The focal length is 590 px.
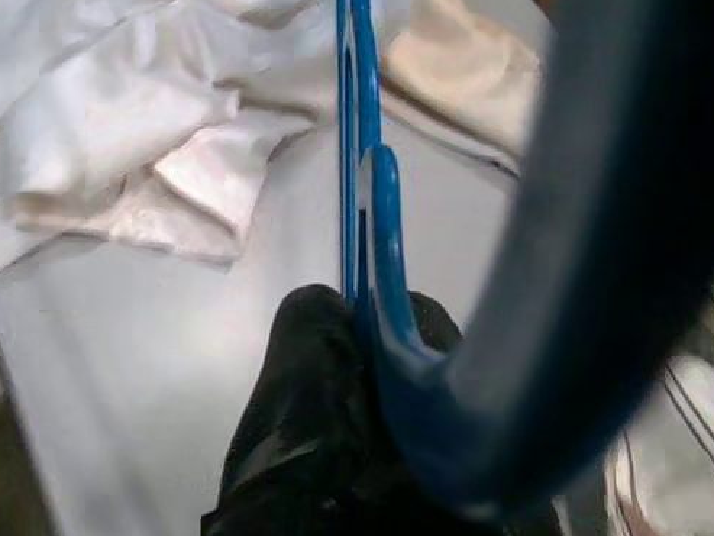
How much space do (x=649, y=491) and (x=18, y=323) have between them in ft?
0.956

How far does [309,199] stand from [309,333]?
268mm

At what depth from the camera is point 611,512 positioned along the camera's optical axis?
0.287 meters

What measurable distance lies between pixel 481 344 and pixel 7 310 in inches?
8.49

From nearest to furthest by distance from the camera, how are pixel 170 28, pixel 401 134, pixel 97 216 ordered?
1. pixel 97 216
2. pixel 170 28
3. pixel 401 134

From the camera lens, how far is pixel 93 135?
0.929 ft

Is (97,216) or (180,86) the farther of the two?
(180,86)

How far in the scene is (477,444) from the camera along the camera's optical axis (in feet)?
0.204

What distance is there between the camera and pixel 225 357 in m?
0.250

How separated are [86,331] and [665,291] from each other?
224 mm

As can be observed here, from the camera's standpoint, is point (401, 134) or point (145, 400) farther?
point (401, 134)

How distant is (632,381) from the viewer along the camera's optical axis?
5.4 centimetres

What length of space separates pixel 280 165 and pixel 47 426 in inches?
7.54

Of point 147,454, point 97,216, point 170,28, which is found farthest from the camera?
point 170,28

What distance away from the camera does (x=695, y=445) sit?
0.971 ft

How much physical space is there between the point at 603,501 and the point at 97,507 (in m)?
0.232

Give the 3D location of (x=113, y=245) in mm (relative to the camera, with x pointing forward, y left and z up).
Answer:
(256, 109, 10)

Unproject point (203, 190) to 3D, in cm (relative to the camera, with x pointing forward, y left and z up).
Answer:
(29.9, 7.9, 4.0)

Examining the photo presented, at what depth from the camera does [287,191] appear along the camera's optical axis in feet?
1.085

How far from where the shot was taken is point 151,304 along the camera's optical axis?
0.816 ft

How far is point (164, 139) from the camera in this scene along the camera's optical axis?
1.000 ft

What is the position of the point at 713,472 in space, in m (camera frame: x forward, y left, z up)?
(0.289, -0.167, -0.097)

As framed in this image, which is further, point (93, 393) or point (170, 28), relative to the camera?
point (170, 28)
